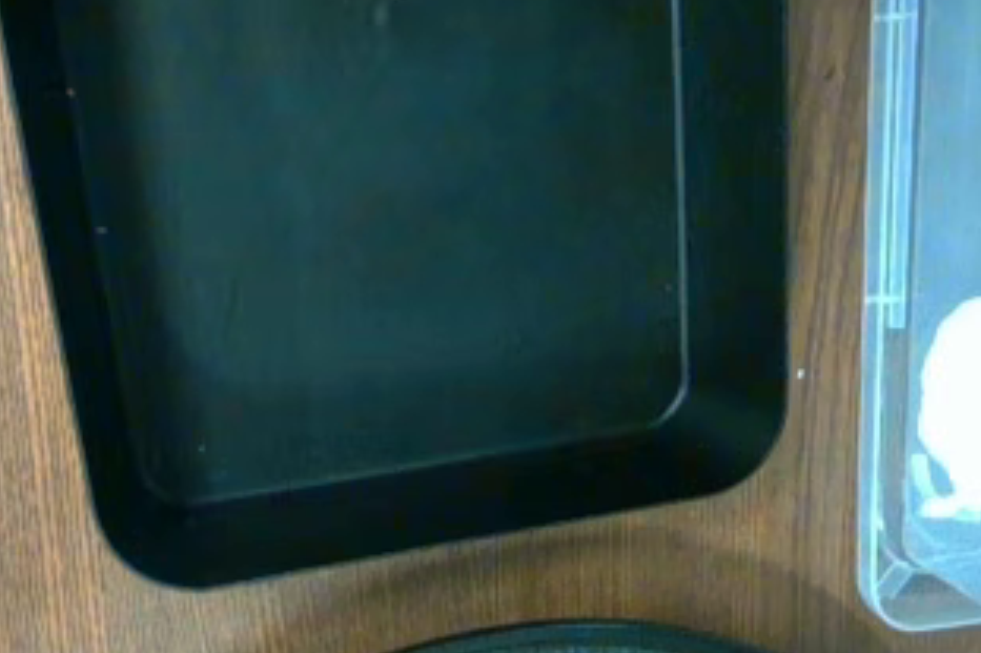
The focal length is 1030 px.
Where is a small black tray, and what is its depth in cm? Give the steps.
Position in the image: (399, 93)
Edges: (42, 230), (783, 230)
Apparent span = 783 - 42 = 741 px
Physical span ≈ 20.1 cm
Depth = focal length * physical span / apparent span = 1030 * 20.1 / 741 = 27.9 cm
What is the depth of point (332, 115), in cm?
27.6
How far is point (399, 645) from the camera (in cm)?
32.3
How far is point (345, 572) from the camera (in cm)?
31.1
